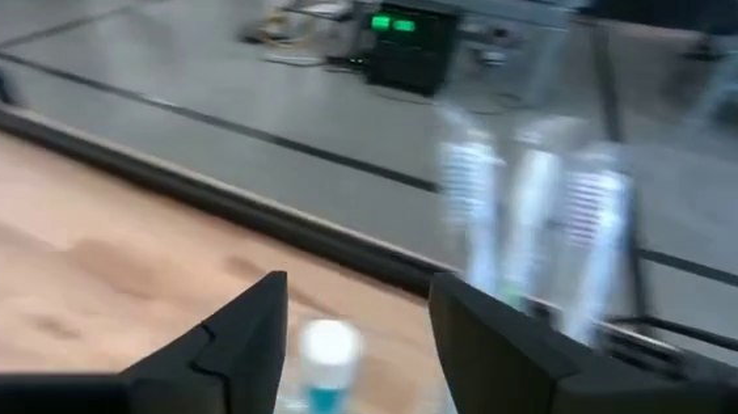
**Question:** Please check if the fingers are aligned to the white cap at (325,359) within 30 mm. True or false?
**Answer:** False.

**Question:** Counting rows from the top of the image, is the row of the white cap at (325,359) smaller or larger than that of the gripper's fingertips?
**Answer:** Larger.

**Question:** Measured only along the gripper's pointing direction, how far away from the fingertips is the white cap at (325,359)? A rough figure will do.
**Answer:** ~47 mm.

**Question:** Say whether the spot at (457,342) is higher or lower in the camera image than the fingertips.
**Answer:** Lower.

